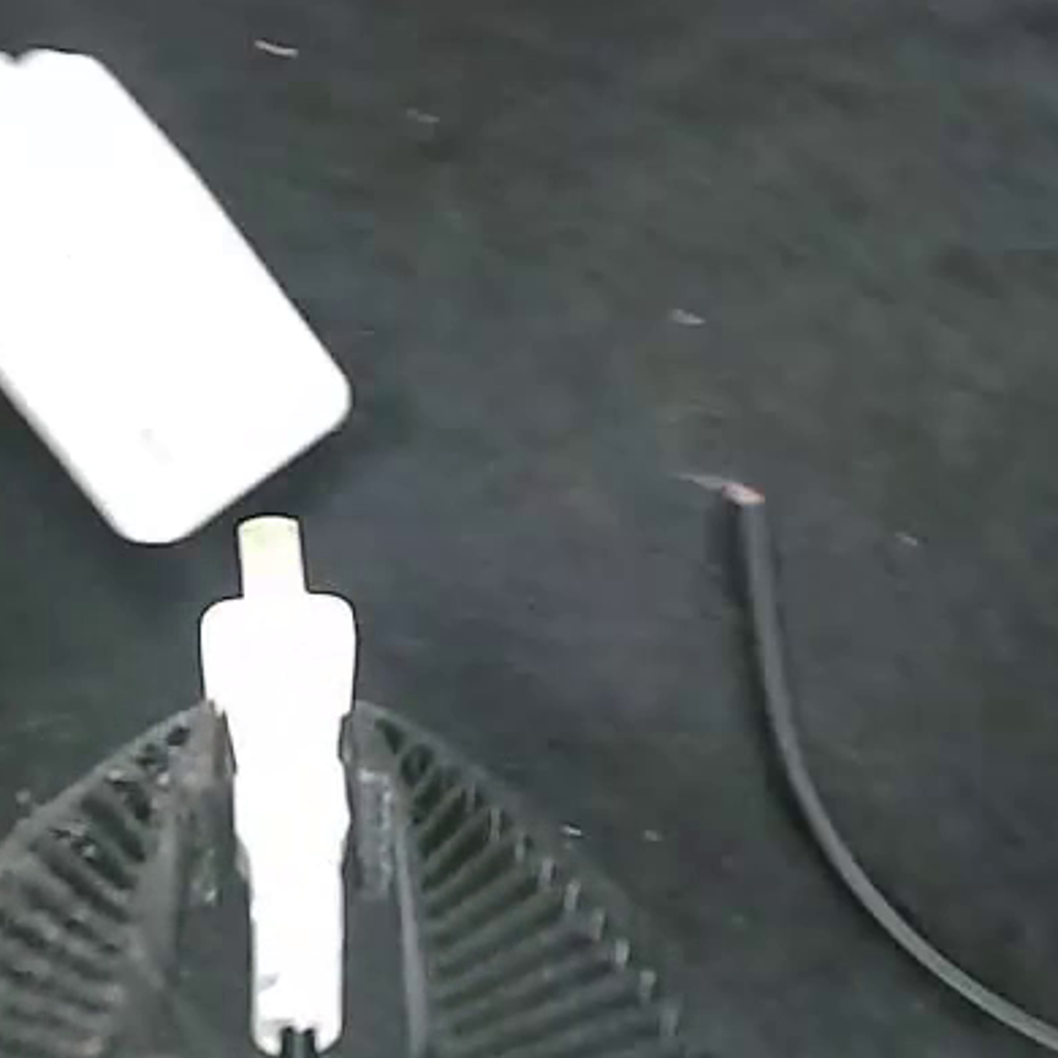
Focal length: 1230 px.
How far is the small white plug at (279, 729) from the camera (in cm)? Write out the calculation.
Actual span: about 5.4 cm
Opposite edges: (279, 516), (279, 1051)
Span in the image = 1051 - 516 = 535 px
Depth = focal length * actual span / span in the image = 1230 * 5.4 / 535 = 12.4 cm
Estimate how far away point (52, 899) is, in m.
0.098
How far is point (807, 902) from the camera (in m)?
0.167
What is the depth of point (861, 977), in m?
0.169
